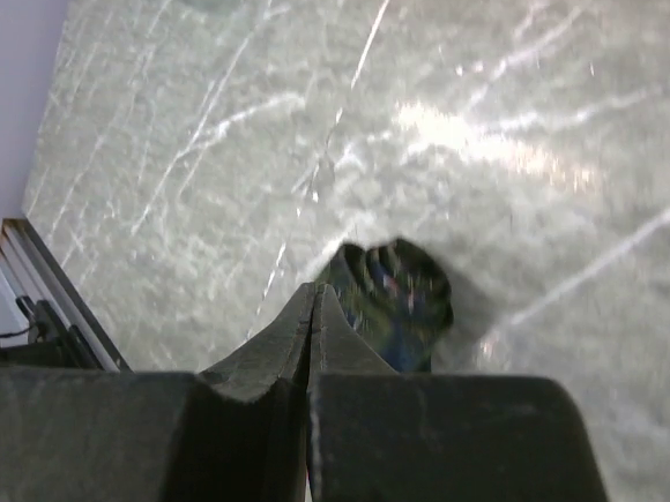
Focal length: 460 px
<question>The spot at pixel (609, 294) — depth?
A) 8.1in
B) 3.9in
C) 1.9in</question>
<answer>A)</answer>
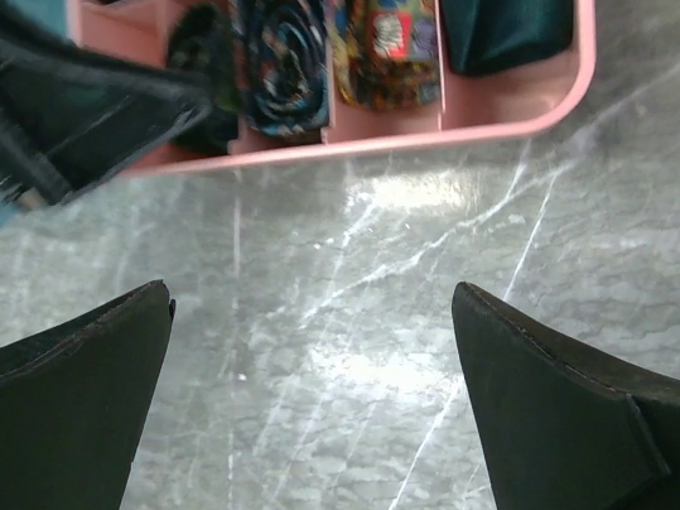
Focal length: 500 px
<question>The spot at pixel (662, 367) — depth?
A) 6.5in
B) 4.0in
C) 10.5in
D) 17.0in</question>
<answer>C)</answer>
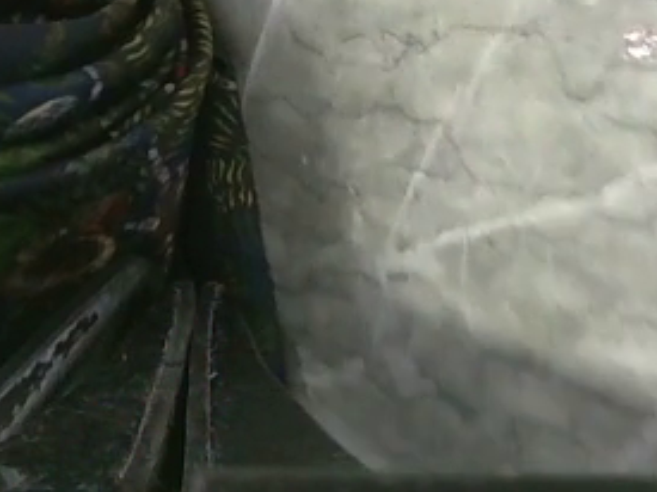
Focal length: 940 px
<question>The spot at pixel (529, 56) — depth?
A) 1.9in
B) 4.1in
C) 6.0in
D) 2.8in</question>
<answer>B)</answer>
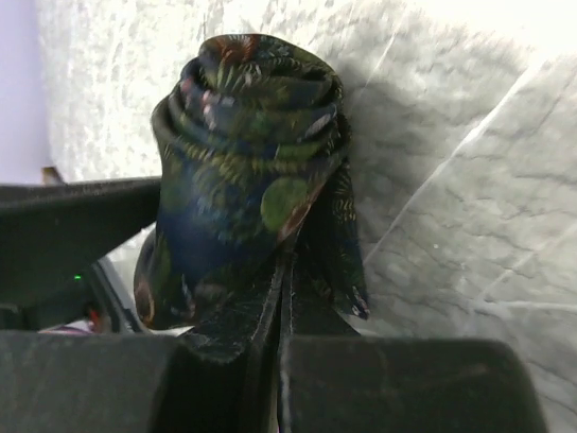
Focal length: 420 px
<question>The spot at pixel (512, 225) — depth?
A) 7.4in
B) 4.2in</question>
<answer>B)</answer>
